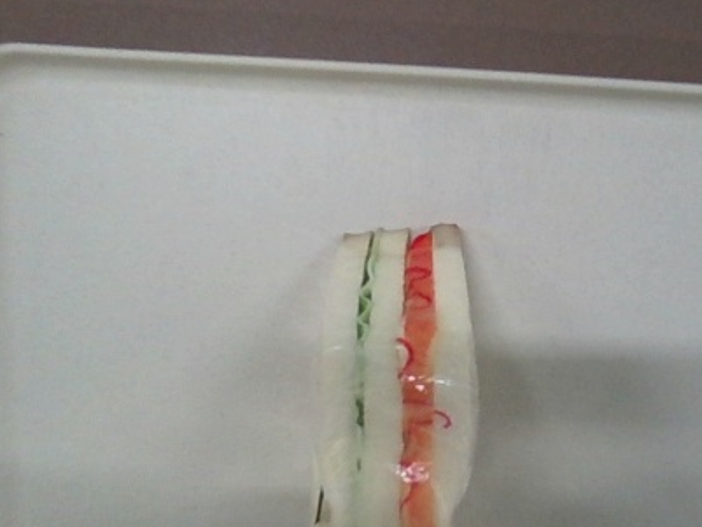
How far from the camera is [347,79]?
26.8 centimetres

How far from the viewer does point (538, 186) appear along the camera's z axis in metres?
0.260

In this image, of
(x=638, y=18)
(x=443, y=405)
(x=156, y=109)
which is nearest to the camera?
(x=443, y=405)

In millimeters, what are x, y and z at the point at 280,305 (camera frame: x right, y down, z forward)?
(-27, 17, 274)

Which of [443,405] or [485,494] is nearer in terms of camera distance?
[443,405]

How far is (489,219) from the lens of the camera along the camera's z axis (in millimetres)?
263

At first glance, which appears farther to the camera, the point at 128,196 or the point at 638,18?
the point at 128,196

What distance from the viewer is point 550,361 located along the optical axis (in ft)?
0.859

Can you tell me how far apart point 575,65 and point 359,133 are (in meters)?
0.085

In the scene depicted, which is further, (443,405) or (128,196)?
(128,196)

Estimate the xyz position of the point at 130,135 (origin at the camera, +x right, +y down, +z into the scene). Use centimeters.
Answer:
(-8.4, -4.8, 27.7)

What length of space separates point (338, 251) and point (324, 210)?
18mm

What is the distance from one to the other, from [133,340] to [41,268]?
46mm

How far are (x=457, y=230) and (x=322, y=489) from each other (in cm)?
11.2

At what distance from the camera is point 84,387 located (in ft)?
0.932

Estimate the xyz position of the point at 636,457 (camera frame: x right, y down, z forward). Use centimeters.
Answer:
(11.6, 7.9, 25.9)

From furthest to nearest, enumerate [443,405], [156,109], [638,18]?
[156,109], [638,18], [443,405]

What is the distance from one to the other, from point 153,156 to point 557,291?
0.166 meters

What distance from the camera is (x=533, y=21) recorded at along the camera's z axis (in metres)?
0.259

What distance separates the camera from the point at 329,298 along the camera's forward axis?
0.784ft

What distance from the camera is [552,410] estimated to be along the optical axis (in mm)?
262

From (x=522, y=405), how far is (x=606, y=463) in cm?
4.2

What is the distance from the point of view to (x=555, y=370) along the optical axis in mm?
262
